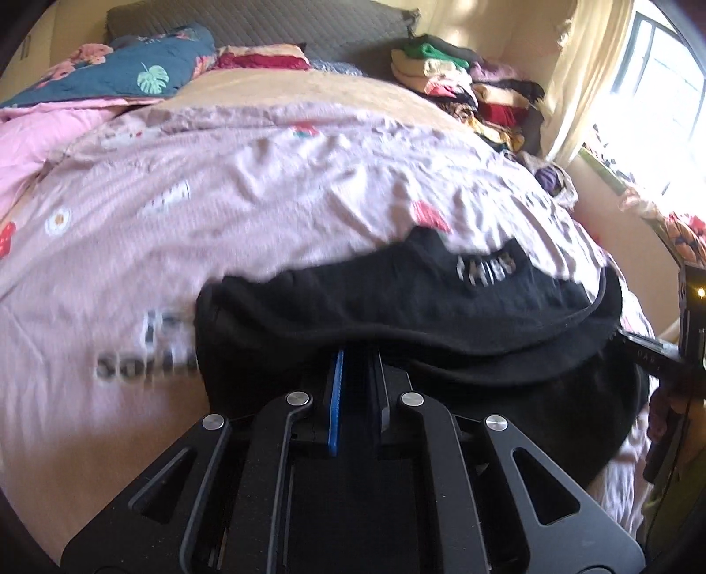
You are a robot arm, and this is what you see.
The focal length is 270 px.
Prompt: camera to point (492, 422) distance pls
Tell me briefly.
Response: Point (492, 422) has a depth from the camera of 6.4cm.

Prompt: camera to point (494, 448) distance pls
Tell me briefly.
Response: Point (494, 448) has a depth from the camera of 5.4cm.

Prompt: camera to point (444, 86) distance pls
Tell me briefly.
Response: Point (444, 86) has a depth from the camera of 116.3cm.

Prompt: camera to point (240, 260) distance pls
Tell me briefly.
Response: Point (240, 260) has a depth from the camera of 19.4cm.

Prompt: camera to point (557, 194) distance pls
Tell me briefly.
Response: Point (557, 194) has a depth from the camera of 116.9cm.

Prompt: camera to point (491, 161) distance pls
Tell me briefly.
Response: Point (491, 161) has a depth from the camera of 55.6cm.

